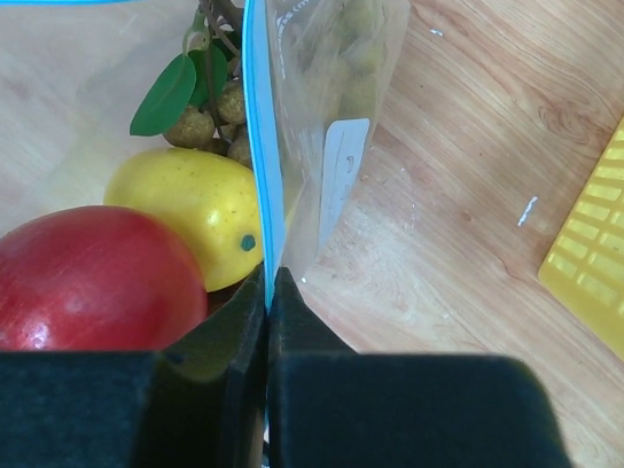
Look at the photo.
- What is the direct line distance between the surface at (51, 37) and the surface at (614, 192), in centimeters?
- 42.8 centimeters
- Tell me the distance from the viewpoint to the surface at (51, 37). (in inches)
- 13.2 inches
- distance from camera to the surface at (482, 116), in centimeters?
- 34.6 centimeters
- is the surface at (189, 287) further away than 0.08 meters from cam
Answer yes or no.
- yes
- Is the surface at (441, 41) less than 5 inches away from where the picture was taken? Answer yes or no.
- no
